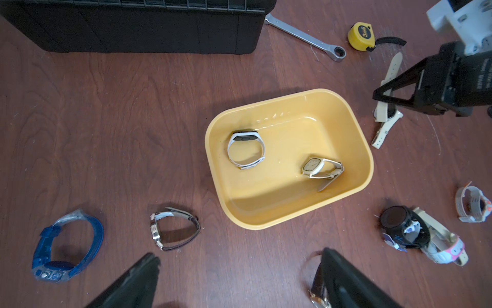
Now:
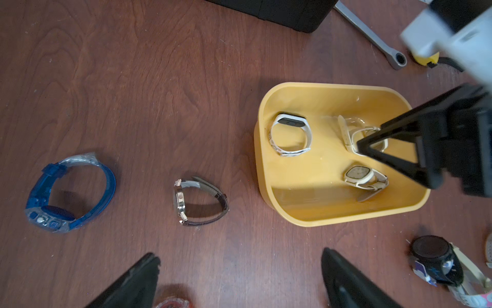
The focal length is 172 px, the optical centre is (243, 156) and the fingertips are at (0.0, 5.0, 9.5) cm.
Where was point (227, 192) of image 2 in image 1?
[199, 213]
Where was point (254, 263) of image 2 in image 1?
[234, 269]
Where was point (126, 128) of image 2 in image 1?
[104, 180]
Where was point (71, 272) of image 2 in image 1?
out of view
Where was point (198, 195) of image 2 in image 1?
[175, 222]
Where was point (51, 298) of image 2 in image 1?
out of view
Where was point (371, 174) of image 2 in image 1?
[322, 164]
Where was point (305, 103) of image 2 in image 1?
[253, 119]
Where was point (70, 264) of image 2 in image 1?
[77, 305]
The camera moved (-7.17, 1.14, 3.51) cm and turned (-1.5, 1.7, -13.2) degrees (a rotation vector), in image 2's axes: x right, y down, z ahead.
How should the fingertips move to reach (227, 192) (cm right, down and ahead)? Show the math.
In image 1: (199, 213)
Lens distortion: small
Corrected for the turn = (199, 213) rotated by (1.5, -1.7, 13.2) degrees = (183, 196)
Disparity in x = 183 - 227 = -44 px
Pixels from centre = 183 - 243 = -60 px
Depth = (focal length * move right - pixels from centre * move ahead) / disparity = (172 * (-7.17) - (-60) * 3.51) / (-44) = (-1233.24 - (-210.6)) / (-44) = -1022.64 / (-44) = 23.2 cm
Right of the camera ≈ -2.2 cm
Down from the camera ≈ 4.6 cm
From the fingertips = (right, down, depth) - fingertips = (-2.2, 4.6, 23.2) - (0.0, 5.0, 9.5) = (-2.2, -0.4, 13.7) cm
Between the fingers? no
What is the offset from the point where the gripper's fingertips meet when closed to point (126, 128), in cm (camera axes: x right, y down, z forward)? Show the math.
In image 1: (104, 180)
Lens distortion: small
Corrected for the turn = (104, 180) rotated by (1.5, -1.7, 13.2) degrees = (94, 142)
Disparity in x = 94 - 126 = -32 px
Pixels from centre = 94 - 243 = -149 px
Depth = (focal length * move right - pixels from centre * move ahead) / disparity = (172 * (-7.17) - (-149) * 3.51) / (-32) = (-1233.24 - (-522.99)) / (-32) = -710.25 / (-32) = 22.2 cm
Right of the camera ≈ -15.1 cm
Down from the camera ≈ -3.3 cm
From the fingertips = (right, down, depth) - fingertips = (-15.1, -3.3, 22.2) - (0.0, 5.0, 9.5) = (-15.1, -8.3, 12.7) cm
Between the fingers? no
